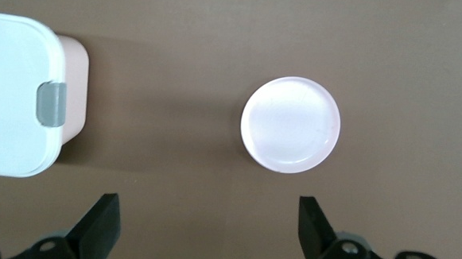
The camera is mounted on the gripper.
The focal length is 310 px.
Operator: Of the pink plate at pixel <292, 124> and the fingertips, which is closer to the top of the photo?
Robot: the pink plate at pixel <292, 124>
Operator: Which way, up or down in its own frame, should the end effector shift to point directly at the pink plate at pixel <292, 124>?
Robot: down
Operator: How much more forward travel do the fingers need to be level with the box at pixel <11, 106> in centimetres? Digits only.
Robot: 28.8
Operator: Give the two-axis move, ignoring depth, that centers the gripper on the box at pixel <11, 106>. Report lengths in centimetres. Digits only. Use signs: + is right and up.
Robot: -31.0, 0.6
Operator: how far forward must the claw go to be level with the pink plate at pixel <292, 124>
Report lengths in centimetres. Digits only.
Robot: 42.6
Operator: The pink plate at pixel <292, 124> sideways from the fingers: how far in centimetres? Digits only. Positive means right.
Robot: 12.9
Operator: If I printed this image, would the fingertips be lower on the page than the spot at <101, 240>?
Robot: no
